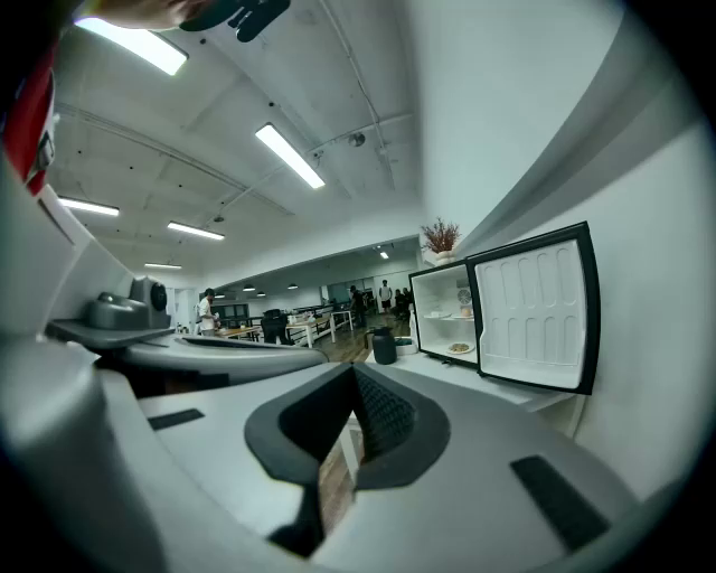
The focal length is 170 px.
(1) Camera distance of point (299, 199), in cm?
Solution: approximately 341.7 centimeters
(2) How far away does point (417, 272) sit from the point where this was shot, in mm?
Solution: approximately 907 millimeters
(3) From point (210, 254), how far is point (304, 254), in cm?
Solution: approximately 384.4 centimeters
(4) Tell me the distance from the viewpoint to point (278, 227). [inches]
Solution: approximately 156.6 inches
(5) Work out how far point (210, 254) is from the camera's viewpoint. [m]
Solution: approximately 4.650 meters
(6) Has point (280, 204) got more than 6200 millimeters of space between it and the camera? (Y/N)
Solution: N
